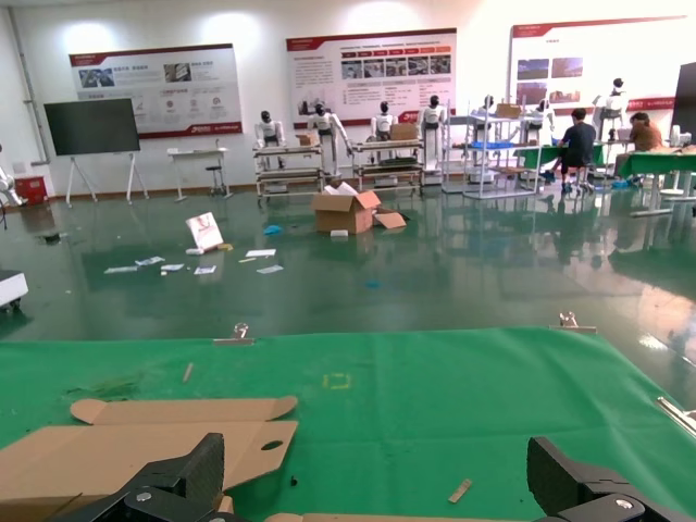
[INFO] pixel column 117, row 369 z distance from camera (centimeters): 68.8
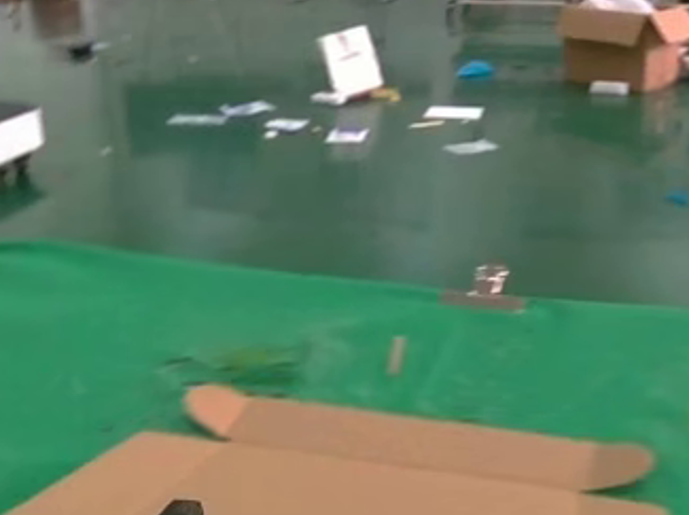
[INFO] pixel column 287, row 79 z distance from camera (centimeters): 480.6
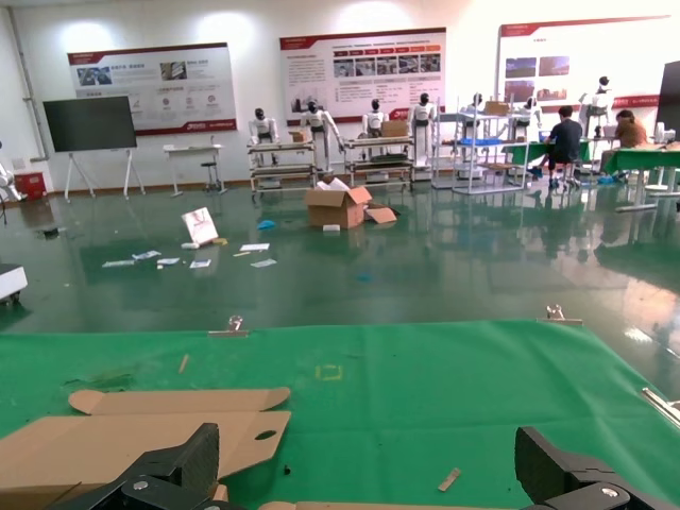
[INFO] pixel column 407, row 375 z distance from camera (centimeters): 61.0
